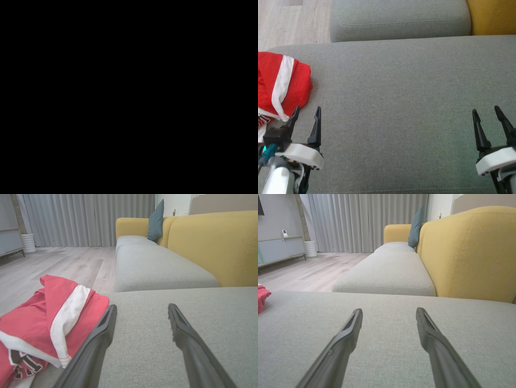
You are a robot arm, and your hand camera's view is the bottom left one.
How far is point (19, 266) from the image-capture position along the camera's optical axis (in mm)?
2022

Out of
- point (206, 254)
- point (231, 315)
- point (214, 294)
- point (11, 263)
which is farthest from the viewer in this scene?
point (11, 263)

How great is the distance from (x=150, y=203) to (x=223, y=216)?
312.6cm

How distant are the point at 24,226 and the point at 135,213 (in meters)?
2.443

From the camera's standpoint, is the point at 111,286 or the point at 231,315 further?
the point at 111,286

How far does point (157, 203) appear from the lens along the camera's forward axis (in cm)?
312.3

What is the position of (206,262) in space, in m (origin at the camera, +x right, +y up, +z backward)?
(0.515, 0.190, -0.830)

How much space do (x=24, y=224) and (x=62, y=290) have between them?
3.477 metres

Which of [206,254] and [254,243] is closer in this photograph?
[254,243]

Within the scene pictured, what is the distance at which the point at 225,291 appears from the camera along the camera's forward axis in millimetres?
442

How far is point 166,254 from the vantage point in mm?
1083

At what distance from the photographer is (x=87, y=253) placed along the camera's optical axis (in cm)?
287.3

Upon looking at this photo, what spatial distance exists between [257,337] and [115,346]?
300 millimetres

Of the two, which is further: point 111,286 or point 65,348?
point 111,286

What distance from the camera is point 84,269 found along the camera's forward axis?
1.924m

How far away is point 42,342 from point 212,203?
5.409ft

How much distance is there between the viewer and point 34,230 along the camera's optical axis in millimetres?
3397

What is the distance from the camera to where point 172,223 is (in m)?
1.535

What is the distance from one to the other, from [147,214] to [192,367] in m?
3.955

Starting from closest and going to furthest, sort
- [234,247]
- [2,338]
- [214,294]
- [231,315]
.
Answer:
[2,338]
[231,315]
[214,294]
[234,247]

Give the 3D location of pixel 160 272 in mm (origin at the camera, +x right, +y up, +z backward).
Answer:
(170, 98, -693)

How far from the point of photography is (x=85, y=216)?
3.368 metres

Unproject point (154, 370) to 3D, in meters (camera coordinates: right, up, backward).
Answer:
(0.042, -0.130, -0.206)
